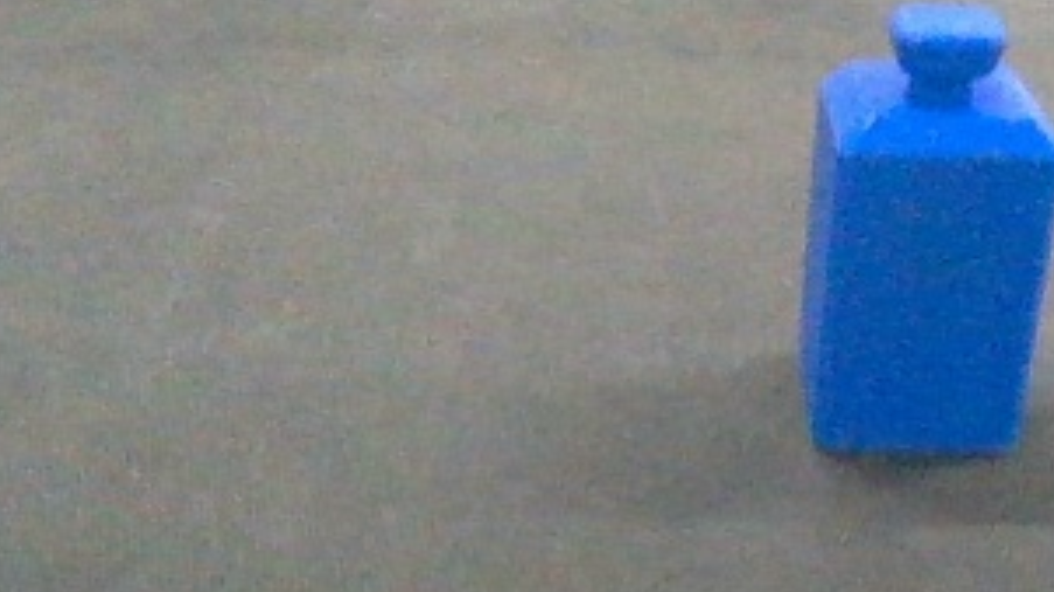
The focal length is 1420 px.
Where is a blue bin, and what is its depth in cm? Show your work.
Position in the image: (943, 166)
Opposite edges: (916, 452), (953, 9)
Span in pixels = √((953 − 916)² + (452 − 9)²) = 445 px
True span ≈ 9.3 cm
Depth = focal length × true span / span in pixels = 1420 × 9.3 / 445 = 29.7 cm
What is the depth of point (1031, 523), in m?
0.293
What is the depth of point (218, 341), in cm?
35.1
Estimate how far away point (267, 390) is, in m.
0.330
